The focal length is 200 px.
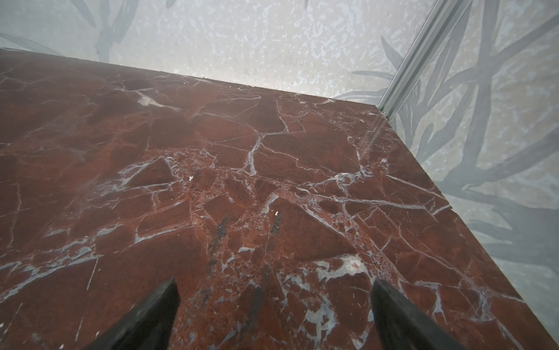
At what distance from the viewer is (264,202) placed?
0.22 m

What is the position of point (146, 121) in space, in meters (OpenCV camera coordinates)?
(-0.172, -0.069, 0.269)

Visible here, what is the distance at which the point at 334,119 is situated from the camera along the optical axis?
1.191 ft

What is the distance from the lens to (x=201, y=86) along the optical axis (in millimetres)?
355

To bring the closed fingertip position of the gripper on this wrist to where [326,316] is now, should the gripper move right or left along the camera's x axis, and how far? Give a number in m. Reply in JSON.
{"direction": "right", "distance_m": 0.044}

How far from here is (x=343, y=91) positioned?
0.45 metres

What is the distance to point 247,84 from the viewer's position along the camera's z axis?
1.400ft

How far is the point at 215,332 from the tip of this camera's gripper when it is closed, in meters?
0.08

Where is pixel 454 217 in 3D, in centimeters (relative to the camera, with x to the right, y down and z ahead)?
(23.6, 5.1, 25.5)

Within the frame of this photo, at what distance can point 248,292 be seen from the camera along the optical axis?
15.7 centimetres

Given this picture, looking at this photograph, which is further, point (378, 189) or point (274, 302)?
point (378, 189)

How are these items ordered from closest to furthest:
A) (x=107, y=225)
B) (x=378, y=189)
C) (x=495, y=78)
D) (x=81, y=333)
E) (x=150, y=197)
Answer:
(x=81, y=333) < (x=107, y=225) < (x=150, y=197) < (x=378, y=189) < (x=495, y=78)

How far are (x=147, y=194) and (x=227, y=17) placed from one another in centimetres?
32.3

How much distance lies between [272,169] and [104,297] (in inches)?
7.32

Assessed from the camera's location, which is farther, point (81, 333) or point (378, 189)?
point (378, 189)

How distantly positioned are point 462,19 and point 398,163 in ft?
0.86

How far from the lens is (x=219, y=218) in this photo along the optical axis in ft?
0.64

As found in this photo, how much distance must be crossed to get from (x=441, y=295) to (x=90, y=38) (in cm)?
61.9

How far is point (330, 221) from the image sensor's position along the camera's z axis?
8.49 inches

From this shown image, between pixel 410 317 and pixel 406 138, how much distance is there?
0.46 m

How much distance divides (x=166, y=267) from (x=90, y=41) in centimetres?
43.7

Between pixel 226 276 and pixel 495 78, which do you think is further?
pixel 495 78

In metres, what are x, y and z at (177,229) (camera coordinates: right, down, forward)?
(-0.087, 0.046, 0.180)

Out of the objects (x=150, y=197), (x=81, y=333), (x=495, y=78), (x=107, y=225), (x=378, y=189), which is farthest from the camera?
(x=495, y=78)

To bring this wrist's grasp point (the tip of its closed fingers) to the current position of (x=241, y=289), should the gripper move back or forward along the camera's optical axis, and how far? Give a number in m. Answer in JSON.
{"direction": "forward", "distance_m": 0.064}

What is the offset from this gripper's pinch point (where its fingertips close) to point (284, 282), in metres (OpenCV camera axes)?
(0.010, 0.034, 0.072)

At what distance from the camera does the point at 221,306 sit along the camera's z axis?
0.486ft
